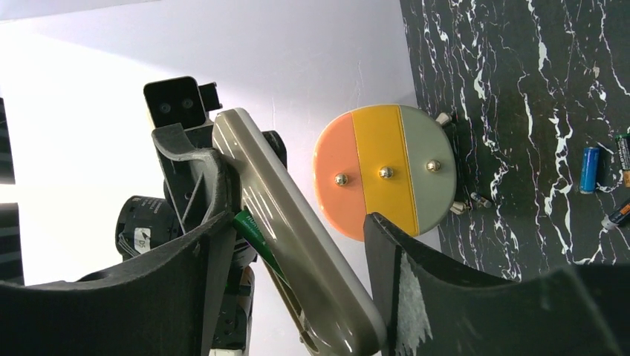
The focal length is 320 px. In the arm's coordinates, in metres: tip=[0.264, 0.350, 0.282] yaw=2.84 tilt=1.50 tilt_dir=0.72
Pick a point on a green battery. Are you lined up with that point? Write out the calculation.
Green battery: pixel (244, 222)
Going straight down, the gripper lands: right of the picture
Gap right in the picture ≈ -0.005 m
Gap up in the picture ≈ 0.007 m
Picture right, in the arm's axes = (cos(yaw), sin(yaw)) = (cos(2.84), sin(2.84)) = (-0.955, 0.297)
Picture up, in the arm's axes = (-sin(yaw), cos(yaw)) = (-0.297, -0.955)
Move = gap right × picture right + gap up × picture up = -0.005 × (-0.955, 0.297) + 0.007 × (-0.297, -0.955) = (0.003, -0.008) m
Goal = tip + move = (0.264, 0.350) + (0.003, -0.008) = (0.267, 0.342) m
Distance to move = √(0.003² + (-0.008)²) = 0.009 m
Lined up (within 0.02 m)? 0.009 < 0.02, so yes
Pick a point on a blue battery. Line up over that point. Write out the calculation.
Blue battery: pixel (591, 151)
Going straight down, the gripper lands: right of the picture
Gap right in the picture ≈ 0.034 m, after correcting for the viewing angle (in raw pixels, the point is left of the landing spot)
Gap up in the picture ≈ -0.136 m
Picture right, in the arm's axes = (cos(yaw), sin(yaw)) = (cos(2.84), sin(2.84)) = (-0.955, 0.297)
Picture up, in the arm's axes = (-sin(yaw), cos(yaw)) = (-0.297, -0.955)
Move = gap right × picture right + gap up × picture up = 0.034 × (-0.955, 0.297) + (-0.136) × (-0.297, -0.955) = (0.008, 0.140) m
Goal = tip + move = (0.264, 0.350) + (0.008, 0.140) = (0.272, 0.490) m
Distance to move = √(0.008² + 0.140²) = 0.140 m
Lined up to begin with (within 0.02 m)? 0.140 ≥ 0.02, so no
